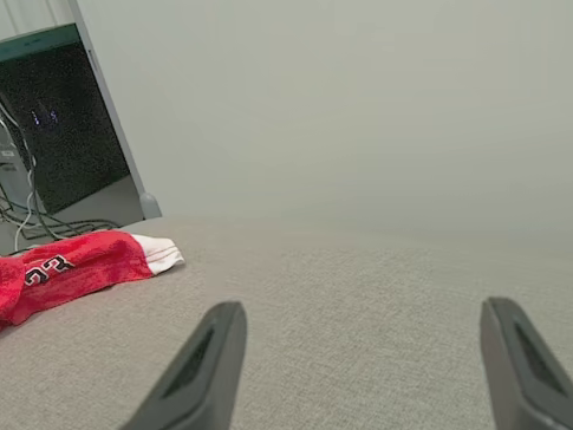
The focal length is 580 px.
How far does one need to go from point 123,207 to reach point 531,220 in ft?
5.042

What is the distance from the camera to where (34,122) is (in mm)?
1977

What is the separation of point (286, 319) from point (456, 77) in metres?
0.416

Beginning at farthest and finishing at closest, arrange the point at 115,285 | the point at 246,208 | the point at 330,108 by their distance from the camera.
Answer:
the point at 246,208 > the point at 330,108 > the point at 115,285

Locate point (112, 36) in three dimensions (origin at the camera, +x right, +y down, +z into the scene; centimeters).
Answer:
(-28.2, -29.2, 102.4)

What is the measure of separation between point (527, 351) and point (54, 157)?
6.977 feet

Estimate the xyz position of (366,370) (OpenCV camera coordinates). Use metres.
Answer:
(0.044, 0.087, 0.318)

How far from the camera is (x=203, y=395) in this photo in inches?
3.26

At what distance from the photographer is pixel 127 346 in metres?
0.401

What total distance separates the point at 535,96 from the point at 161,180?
2.327ft

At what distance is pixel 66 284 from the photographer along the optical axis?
1.615ft

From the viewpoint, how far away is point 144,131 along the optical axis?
1083mm

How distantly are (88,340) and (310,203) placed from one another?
52.5 cm

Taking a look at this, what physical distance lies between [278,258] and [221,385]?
0.405 metres

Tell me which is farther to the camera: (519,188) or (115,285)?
(519,188)

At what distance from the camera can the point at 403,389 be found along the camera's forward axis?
0.970ft

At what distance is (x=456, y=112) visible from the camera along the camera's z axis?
27.15 inches

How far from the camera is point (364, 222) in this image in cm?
85.5

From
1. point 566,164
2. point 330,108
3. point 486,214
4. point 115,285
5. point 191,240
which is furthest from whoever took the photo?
point 330,108

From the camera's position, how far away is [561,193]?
2.123 ft

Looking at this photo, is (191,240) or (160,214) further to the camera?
(160,214)

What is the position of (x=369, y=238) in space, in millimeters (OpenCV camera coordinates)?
(72, 20, 506)

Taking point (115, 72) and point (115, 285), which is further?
point (115, 72)
